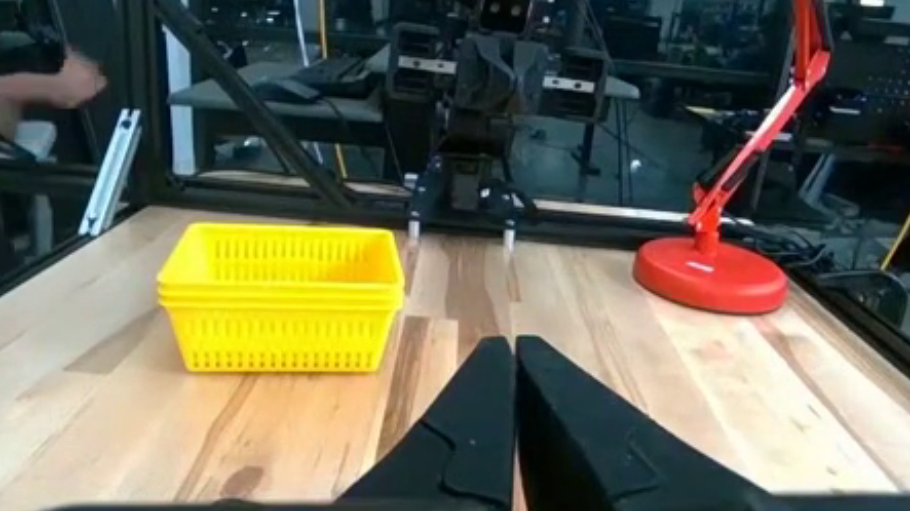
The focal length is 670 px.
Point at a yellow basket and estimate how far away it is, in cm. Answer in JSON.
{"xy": [280, 292], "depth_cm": 41.6}
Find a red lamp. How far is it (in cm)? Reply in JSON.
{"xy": [717, 278], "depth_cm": 64.0}
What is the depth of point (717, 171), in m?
0.696
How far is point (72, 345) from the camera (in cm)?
46.5
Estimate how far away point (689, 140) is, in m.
3.488
